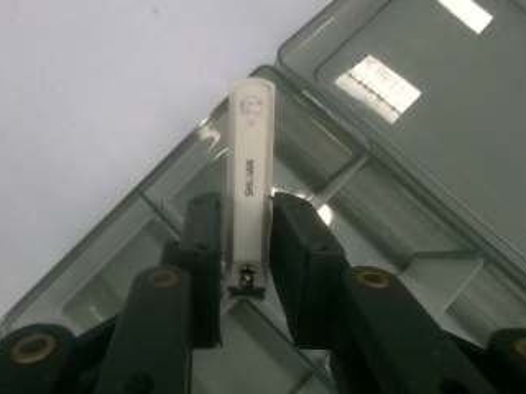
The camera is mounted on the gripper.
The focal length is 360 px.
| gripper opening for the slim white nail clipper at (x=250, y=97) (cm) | 1.0 |
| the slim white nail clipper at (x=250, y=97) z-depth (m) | 0.085 |
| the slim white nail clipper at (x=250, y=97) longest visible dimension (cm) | 5.4 |
